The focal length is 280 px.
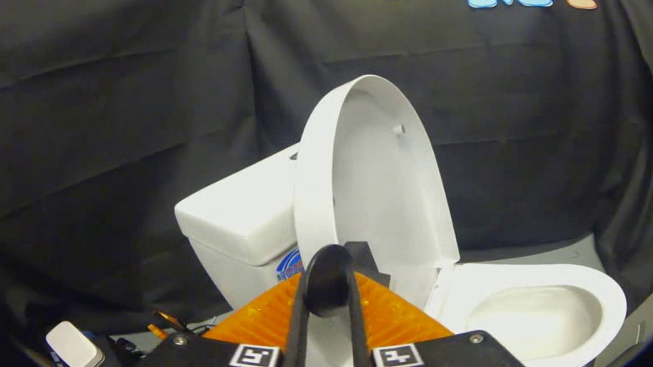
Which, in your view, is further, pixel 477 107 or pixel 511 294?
pixel 477 107

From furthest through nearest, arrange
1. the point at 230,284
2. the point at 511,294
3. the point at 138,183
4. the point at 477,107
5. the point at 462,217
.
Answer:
the point at 462,217
the point at 477,107
the point at 138,183
the point at 511,294
the point at 230,284

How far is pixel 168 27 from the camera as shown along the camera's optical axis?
717mm

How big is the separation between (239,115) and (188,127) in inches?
9.28

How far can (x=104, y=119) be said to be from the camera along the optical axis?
0.603 meters

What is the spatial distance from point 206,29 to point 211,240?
40.76 inches

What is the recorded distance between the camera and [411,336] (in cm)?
8.2

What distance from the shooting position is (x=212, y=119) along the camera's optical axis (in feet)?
3.017

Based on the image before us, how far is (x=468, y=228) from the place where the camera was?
1021 mm

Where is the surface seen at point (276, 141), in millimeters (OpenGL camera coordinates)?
(-206, 195, -1115)

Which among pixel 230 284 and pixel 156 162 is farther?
pixel 156 162

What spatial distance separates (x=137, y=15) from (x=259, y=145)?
79.4 cm

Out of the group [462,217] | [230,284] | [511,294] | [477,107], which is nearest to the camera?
[230,284]

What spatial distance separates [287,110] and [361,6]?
574 mm

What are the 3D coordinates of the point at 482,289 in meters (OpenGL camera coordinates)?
(0.275, -0.228, -0.406)

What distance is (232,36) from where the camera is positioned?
93.7 cm

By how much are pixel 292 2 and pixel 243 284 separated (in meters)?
1.178

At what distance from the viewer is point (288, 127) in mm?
1076

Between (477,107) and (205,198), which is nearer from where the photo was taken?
(205,198)

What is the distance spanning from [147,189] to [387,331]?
862 mm

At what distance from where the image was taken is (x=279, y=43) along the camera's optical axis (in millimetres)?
997

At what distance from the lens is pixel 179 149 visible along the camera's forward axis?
821 millimetres

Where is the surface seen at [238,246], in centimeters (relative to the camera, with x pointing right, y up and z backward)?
(-6.8, -5.6, -20.0)
